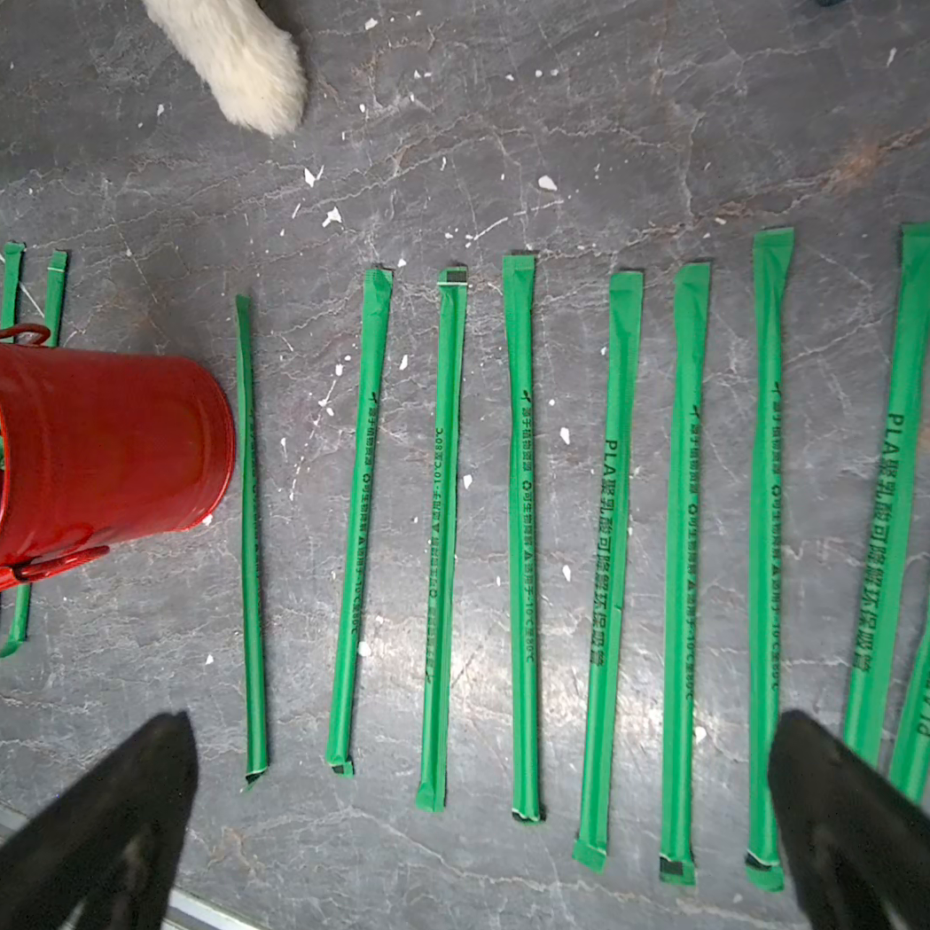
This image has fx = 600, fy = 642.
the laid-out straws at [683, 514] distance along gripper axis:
5.4 inches
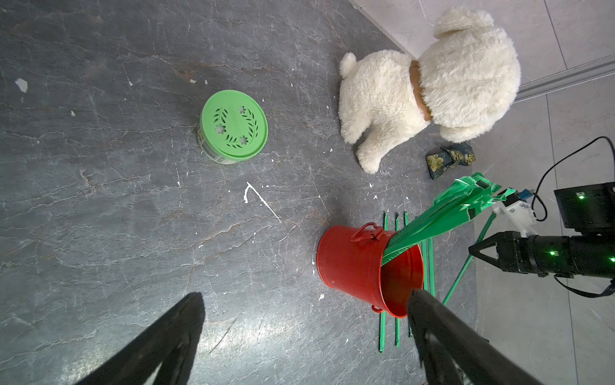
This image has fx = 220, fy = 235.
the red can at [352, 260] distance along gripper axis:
5.3 inches
